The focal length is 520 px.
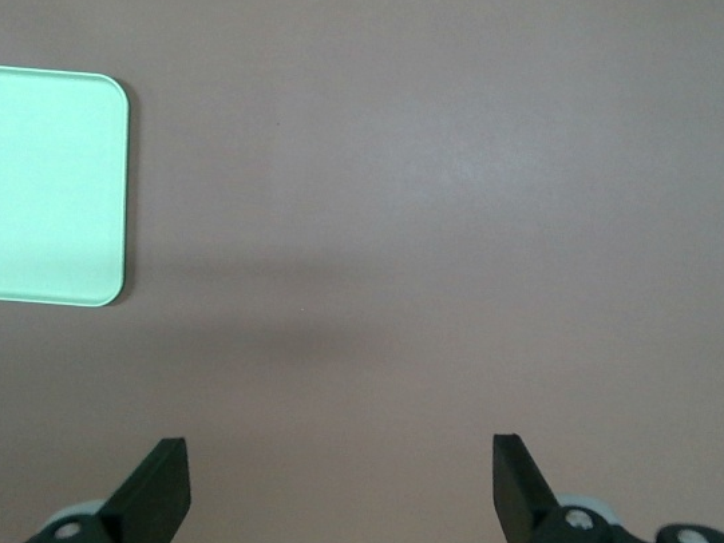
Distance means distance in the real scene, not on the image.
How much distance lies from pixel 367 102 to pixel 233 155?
16.5 centimetres

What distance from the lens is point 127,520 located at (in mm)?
117

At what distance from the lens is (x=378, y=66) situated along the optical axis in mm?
574

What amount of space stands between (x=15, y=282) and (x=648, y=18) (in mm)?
790

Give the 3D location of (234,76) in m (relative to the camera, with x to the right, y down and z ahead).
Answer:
(-0.144, -0.220, 0.581)

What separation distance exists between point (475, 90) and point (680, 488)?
1.790ft

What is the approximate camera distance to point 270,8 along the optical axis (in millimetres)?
569

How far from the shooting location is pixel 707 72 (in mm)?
563

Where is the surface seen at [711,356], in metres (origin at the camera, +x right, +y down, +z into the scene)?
(0.419, 0.102, 0.608)

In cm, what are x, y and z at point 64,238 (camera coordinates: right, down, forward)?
(-34.7, -3.9, 60.9)

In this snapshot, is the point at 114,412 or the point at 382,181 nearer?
the point at 382,181

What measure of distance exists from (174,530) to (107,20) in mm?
609

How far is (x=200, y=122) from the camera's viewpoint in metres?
0.589

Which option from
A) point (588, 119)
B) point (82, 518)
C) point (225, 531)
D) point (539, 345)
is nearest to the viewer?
point (82, 518)

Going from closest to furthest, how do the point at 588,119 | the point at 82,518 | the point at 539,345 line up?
the point at 82,518 < the point at 588,119 < the point at 539,345

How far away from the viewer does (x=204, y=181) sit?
0.599m

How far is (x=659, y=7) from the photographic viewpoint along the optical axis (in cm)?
55.5

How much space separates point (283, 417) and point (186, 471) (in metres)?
0.502

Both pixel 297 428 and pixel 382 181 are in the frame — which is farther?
pixel 297 428

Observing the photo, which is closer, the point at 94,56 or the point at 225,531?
the point at 94,56

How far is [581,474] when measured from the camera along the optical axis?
0.633 metres

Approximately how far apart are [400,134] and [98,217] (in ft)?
1.190

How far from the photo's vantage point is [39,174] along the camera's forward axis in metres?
0.598
